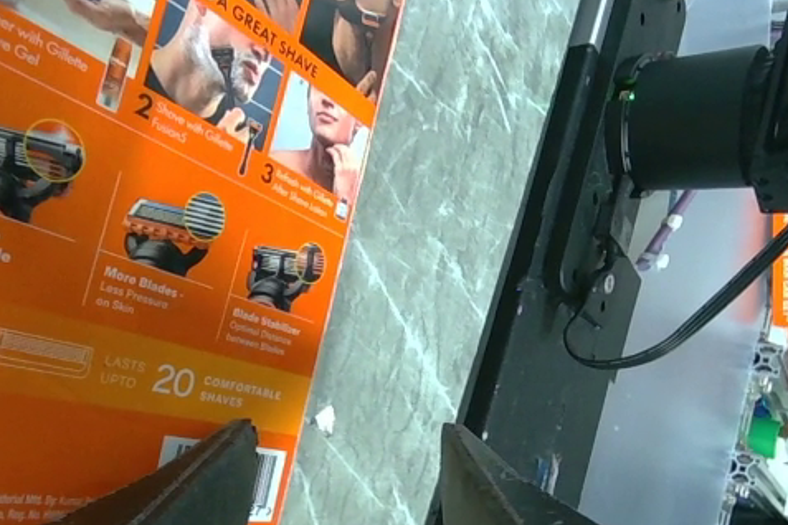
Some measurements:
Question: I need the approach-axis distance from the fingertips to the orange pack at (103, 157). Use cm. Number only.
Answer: 2.1

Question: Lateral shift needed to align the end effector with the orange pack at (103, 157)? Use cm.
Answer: left 4.3

